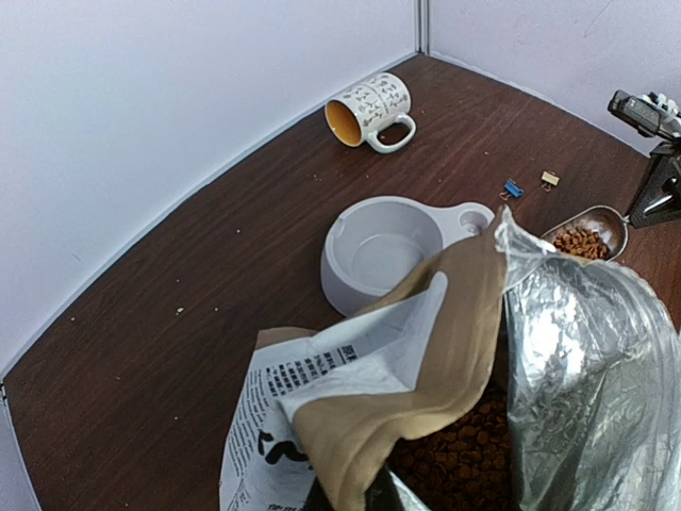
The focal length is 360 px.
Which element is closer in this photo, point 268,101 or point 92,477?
point 92,477

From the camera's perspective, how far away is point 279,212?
50.3 cm

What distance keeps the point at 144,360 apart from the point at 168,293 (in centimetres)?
9.9

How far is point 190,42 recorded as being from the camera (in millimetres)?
424

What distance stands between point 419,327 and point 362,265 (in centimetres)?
32.8

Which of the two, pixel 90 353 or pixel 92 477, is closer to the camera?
pixel 92 477

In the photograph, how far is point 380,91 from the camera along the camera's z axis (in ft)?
1.676

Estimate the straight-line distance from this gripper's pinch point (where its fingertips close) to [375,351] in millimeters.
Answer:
33

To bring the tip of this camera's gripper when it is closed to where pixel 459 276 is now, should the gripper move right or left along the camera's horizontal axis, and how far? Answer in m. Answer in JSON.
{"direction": "right", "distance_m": 0.032}

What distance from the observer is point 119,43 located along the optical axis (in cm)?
35.0

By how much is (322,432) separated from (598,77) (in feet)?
2.578

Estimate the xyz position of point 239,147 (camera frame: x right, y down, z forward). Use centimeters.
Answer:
(-19.6, -21.3, 59.7)

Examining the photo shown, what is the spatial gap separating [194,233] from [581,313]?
0.507m

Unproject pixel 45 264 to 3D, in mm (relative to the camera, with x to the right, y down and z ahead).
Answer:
(-477, -4, 422)

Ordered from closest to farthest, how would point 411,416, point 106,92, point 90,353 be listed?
point 411,416 < point 106,92 < point 90,353

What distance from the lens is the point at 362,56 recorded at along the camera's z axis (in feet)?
2.221

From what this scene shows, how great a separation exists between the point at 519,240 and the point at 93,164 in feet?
1.796

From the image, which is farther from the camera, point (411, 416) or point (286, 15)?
point (286, 15)

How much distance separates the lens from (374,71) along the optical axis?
2.360ft

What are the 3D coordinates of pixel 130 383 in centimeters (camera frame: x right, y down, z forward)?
(-27.8, 14.8, 38.0)

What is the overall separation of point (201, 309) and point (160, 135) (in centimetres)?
28.1

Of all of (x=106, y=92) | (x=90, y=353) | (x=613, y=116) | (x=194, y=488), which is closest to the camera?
(x=194, y=488)

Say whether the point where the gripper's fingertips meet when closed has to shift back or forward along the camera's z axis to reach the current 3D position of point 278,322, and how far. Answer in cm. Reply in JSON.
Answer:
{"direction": "forward", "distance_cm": 31.5}

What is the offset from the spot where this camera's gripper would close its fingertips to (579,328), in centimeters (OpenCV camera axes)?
(8.7, -2.9, 2.4)

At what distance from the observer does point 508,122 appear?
569 mm

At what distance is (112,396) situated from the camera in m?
0.372

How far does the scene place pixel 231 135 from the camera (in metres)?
0.572
